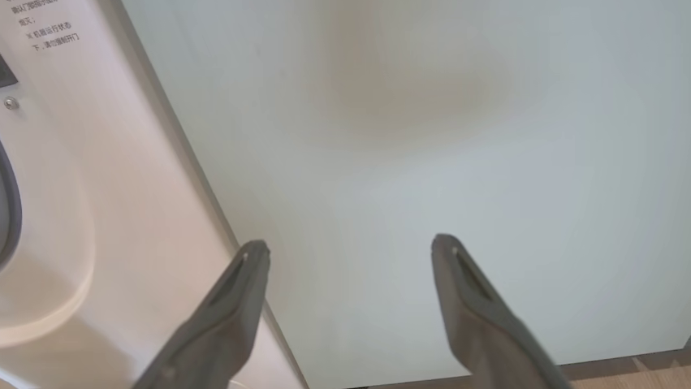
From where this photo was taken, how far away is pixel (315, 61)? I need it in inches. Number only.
9.1
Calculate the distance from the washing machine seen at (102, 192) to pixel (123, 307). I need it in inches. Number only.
5.3
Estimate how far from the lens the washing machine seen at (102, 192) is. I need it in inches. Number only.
11.3
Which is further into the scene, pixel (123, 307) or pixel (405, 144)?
pixel (123, 307)
